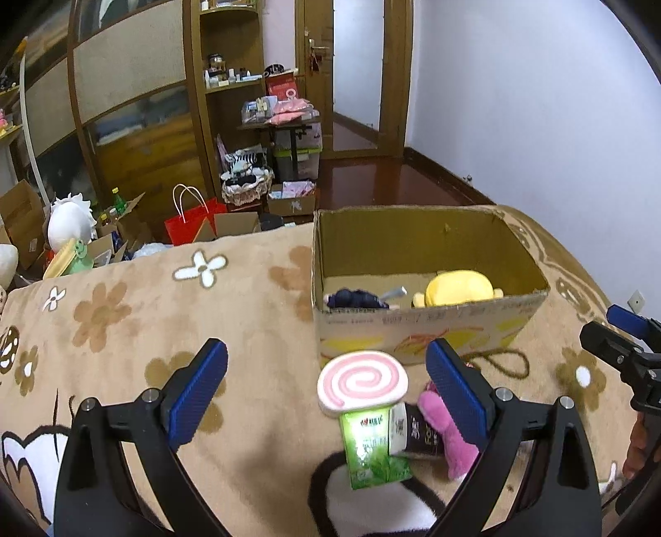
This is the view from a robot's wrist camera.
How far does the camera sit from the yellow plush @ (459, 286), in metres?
0.269 m

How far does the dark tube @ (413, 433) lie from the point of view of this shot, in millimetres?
162 mm

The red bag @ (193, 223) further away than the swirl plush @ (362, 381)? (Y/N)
Y

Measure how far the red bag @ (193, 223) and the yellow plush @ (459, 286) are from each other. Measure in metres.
0.795 m

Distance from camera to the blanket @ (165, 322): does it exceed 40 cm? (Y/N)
N

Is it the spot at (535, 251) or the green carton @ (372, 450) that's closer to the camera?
the green carton @ (372, 450)

